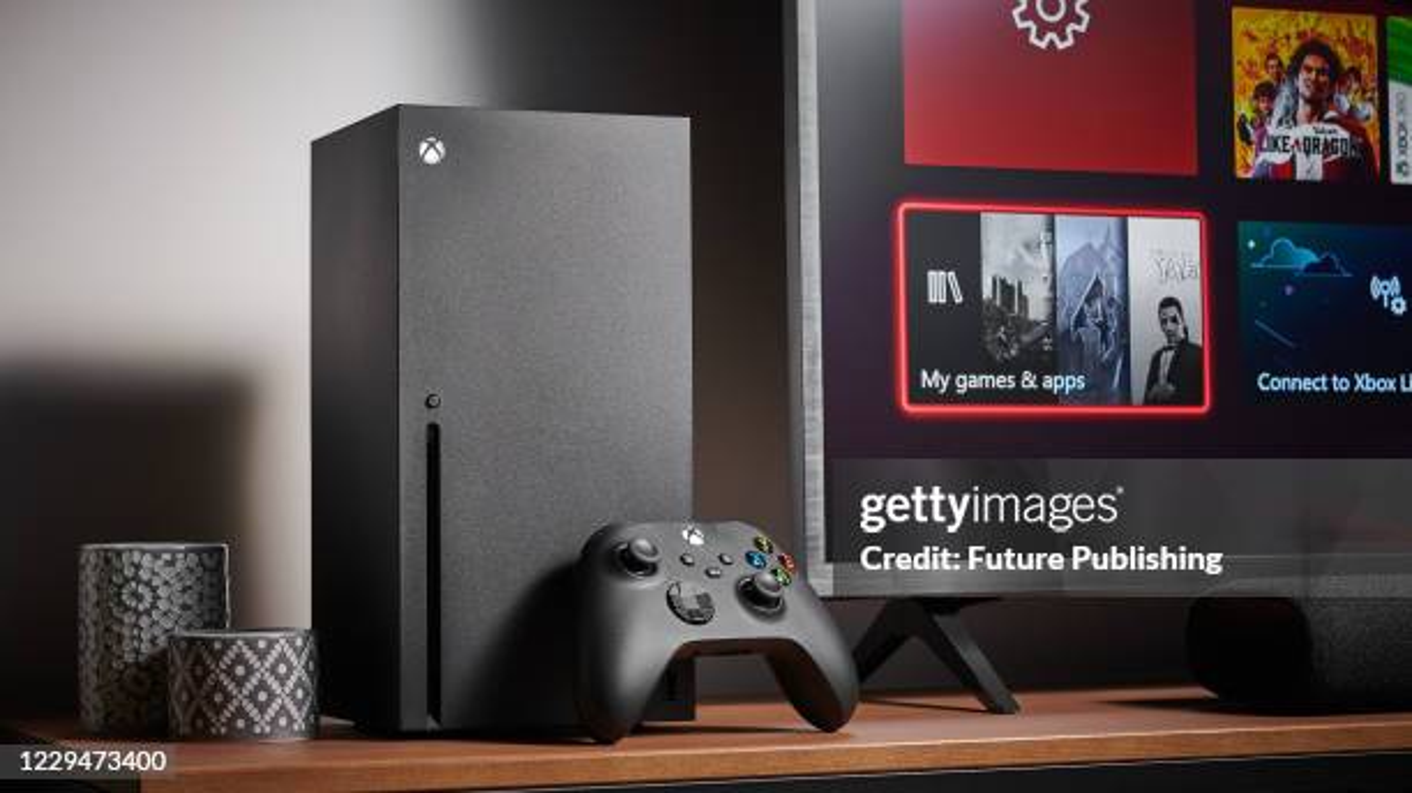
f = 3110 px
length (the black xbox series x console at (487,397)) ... 0.31m
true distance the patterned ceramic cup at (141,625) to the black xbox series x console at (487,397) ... 0.22m
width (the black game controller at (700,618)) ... 0.13m
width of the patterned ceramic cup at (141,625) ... 0.08m
